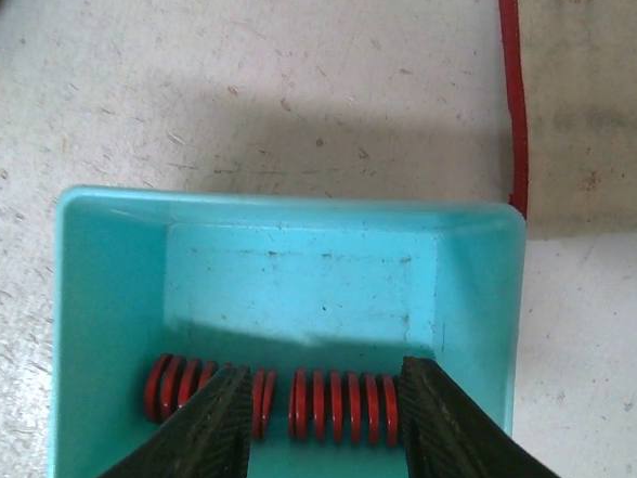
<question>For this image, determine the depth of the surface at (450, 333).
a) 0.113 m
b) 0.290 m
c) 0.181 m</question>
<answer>c</answer>
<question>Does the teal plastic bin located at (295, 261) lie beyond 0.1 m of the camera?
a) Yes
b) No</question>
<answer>a</answer>
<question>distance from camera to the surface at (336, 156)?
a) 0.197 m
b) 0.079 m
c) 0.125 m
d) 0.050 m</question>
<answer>a</answer>
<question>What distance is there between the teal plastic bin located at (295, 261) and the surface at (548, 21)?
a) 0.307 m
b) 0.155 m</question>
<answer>b</answer>
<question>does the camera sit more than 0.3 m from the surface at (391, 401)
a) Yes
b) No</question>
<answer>b</answer>
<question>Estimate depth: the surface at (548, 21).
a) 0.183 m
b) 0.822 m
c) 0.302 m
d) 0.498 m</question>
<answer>a</answer>
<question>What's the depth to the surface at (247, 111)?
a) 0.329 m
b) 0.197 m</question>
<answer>b</answer>
